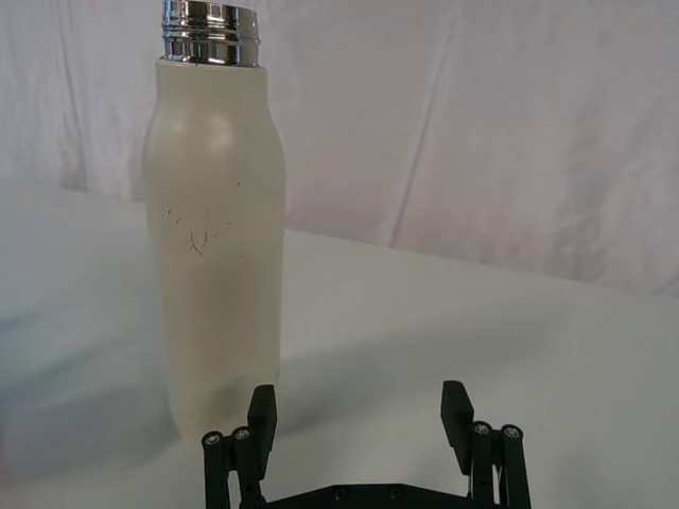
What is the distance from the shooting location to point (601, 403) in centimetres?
30.3

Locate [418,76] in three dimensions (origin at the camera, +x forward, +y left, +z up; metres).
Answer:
(0.495, -0.090, 0.220)

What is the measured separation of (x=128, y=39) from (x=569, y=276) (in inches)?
26.42

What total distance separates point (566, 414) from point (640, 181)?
1.088ft

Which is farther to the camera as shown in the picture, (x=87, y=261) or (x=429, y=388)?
(x=87, y=261)

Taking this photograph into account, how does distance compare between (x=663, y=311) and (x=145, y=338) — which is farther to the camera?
(x=663, y=311)

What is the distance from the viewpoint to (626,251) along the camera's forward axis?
51.1cm

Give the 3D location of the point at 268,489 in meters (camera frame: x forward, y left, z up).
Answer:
(0.221, 0.039, -0.122)

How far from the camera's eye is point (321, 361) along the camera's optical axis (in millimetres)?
321

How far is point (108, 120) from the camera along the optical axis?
0.624 m

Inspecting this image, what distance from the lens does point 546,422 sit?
0.923 feet

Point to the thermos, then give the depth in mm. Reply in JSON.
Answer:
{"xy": [215, 222], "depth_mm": 175}

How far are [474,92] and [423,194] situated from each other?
13.5cm

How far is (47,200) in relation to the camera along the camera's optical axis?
58.4 cm

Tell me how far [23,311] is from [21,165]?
1.619 ft

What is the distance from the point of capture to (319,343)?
340mm

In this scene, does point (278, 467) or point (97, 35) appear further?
point (97, 35)

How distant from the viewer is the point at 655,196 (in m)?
0.480
